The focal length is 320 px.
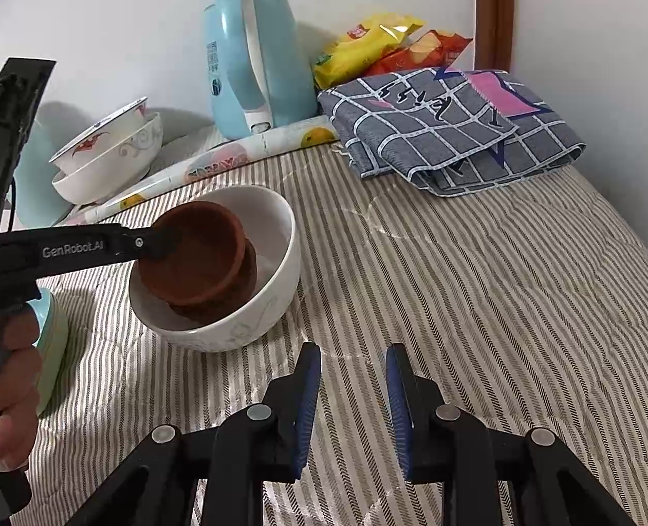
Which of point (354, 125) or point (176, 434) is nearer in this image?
point (176, 434)

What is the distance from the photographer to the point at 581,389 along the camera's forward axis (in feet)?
0.467

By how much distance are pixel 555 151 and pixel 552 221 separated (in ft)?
0.308

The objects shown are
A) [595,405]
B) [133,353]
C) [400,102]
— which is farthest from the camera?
[400,102]

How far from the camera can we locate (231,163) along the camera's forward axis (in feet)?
1.137

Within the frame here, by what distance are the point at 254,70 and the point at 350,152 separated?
0.140 m

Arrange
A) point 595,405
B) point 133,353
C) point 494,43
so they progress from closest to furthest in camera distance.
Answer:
point 595,405
point 133,353
point 494,43

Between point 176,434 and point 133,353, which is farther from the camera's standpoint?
point 133,353

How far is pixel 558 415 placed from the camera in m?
0.138

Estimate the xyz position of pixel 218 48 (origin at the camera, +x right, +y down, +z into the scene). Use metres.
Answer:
(-0.133, -0.258, 0.301)

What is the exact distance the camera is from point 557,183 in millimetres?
270

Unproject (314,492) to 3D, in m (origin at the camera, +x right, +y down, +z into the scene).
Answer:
(-0.008, 0.126, 0.141)

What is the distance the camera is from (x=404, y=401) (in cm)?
8.3

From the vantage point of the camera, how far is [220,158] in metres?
0.341

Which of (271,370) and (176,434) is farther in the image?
(271,370)

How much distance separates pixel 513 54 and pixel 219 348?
649 millimetres

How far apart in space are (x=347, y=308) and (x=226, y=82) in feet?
1.006

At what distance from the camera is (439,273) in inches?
8.69

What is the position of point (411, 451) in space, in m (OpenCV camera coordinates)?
(0.021, 0.046, 0.065)

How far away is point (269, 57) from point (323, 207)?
8.10 inches

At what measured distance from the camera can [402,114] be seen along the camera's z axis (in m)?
0.286

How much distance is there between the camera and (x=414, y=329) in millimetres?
197

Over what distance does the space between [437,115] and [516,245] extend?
169 mm
